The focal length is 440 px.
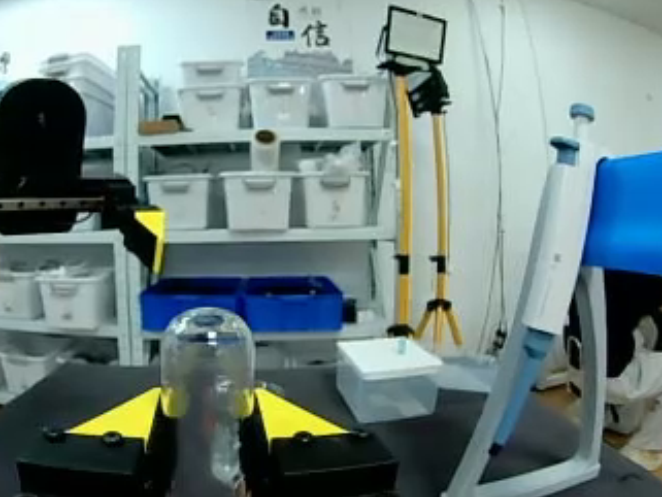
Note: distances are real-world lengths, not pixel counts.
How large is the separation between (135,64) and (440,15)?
1.874 metres

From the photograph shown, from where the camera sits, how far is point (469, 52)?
245.5 centimetres

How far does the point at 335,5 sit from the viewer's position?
2318 mm

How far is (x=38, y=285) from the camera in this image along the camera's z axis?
1.629m

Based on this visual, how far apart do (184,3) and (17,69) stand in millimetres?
1150

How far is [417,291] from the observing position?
93.44 inches

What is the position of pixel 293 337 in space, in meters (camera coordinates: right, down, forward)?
(-0.145, 0.364, 1.771)

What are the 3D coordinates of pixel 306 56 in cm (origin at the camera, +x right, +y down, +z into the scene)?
(-9.6, -107.7, 230.2)

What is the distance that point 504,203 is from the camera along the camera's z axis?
8.245ft

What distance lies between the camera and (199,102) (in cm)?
180.2

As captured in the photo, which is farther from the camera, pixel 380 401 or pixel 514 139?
pixel 514 139

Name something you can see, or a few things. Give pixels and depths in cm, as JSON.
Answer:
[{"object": "test tube", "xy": [207, 376], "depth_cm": 9.6}]

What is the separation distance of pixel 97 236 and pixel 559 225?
6.039 feet

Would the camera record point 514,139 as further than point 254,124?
Yes

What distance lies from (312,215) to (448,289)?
106.7 centimetres

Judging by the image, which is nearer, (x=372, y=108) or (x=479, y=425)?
(x=479, y=425)

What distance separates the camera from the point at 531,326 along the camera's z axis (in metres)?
0.250

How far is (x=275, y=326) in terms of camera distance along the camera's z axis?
174.6 cm
